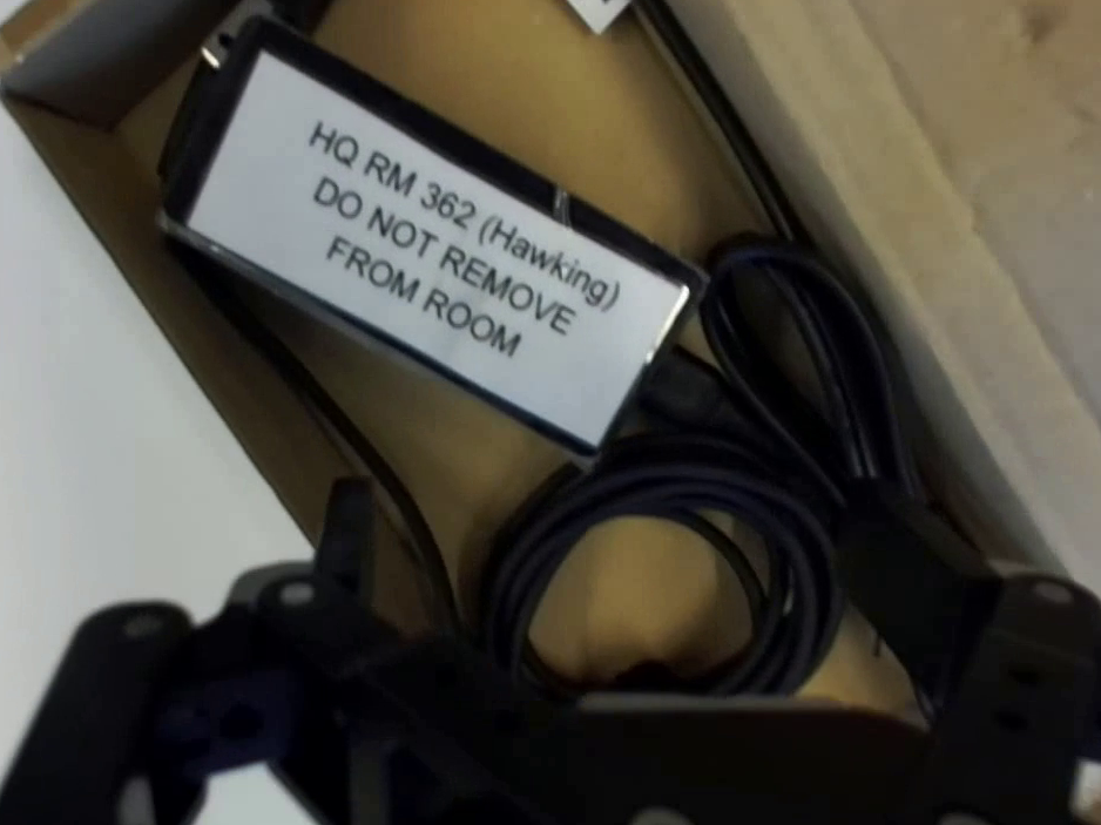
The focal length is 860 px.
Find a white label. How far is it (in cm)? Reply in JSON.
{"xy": [333, 202], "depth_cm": 16.5}
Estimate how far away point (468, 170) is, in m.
0.162
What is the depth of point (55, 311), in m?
0.217
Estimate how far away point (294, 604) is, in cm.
11.3
